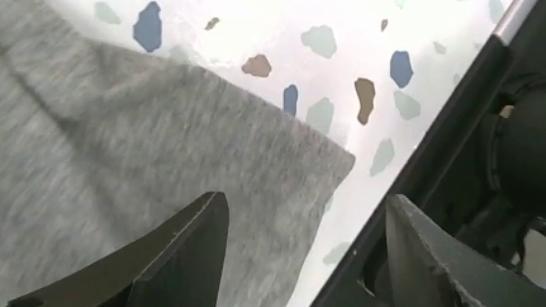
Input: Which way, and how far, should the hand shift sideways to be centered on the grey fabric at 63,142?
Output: 2.7 inches to the left
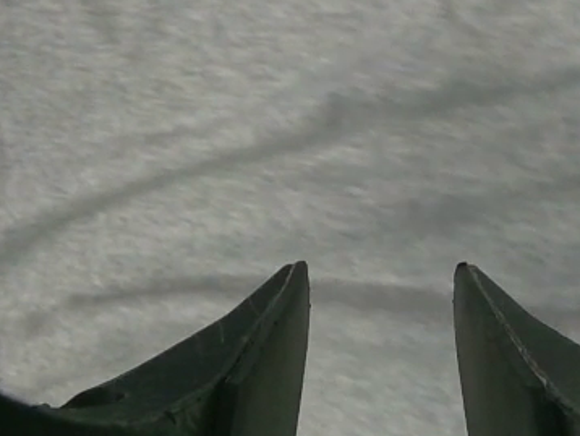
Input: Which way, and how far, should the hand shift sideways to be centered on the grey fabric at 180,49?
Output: 3.1 inches to the left
